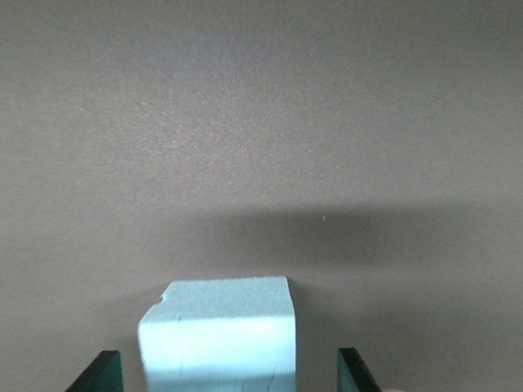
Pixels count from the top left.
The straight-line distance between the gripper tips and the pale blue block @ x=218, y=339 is 43 millimetres.
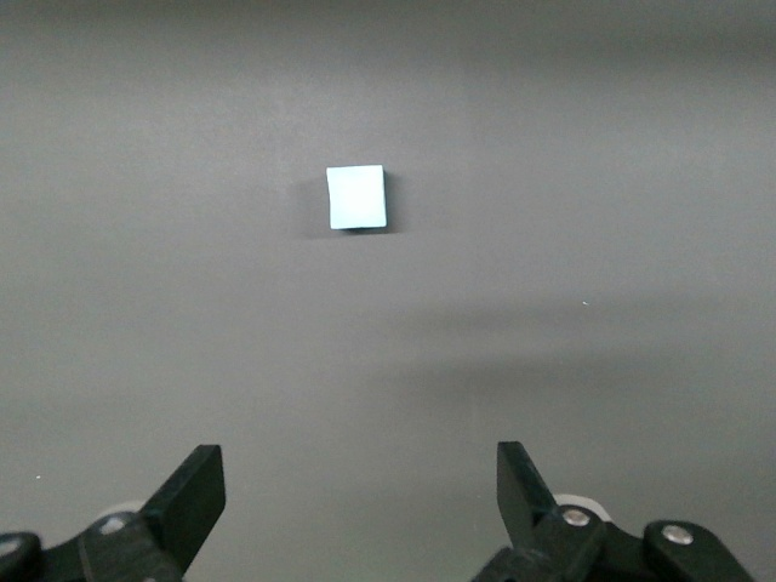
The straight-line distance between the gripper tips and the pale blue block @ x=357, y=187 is 363 millimetres.
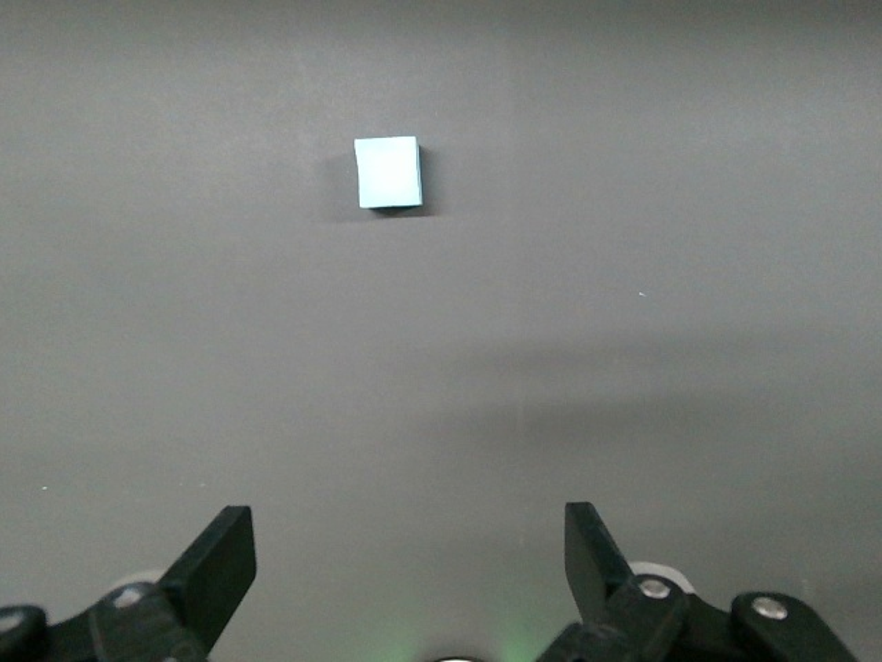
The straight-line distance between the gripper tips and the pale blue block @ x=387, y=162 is 404 millimetres.
